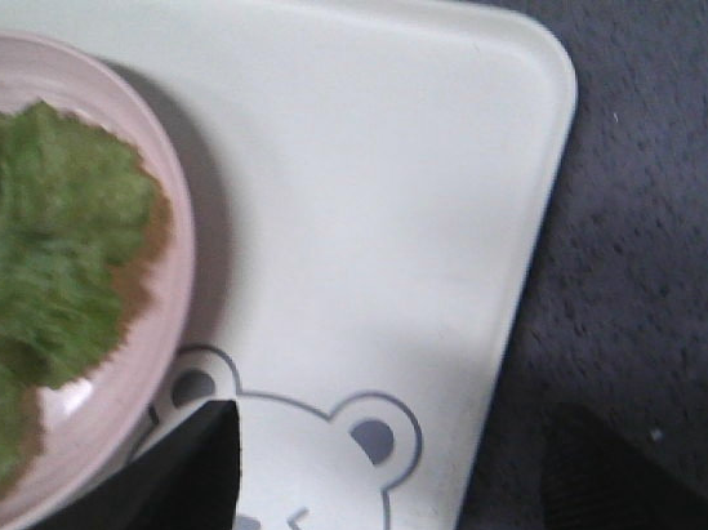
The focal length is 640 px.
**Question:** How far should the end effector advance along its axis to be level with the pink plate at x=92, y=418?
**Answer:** 0.108 metres.

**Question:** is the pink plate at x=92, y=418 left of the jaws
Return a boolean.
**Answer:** True

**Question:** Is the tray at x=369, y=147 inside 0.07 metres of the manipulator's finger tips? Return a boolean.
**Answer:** False

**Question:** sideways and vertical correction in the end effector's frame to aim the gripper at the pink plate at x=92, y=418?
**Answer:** 0.113 metres to the left, then 0.061 metres down.

